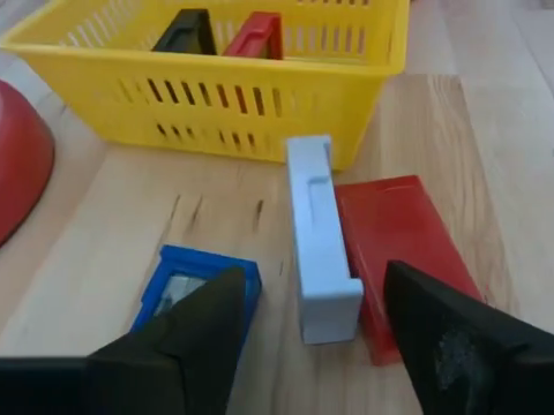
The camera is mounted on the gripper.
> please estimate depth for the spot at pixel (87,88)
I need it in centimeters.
15.4
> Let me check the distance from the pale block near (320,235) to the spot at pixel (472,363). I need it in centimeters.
5.0
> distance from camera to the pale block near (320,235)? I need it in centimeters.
10.5
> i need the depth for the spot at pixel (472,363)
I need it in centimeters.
6.4
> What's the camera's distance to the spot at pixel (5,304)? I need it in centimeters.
13.9
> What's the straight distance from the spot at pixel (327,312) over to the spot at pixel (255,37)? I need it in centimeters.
13.8
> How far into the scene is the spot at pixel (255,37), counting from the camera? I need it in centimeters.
18.0
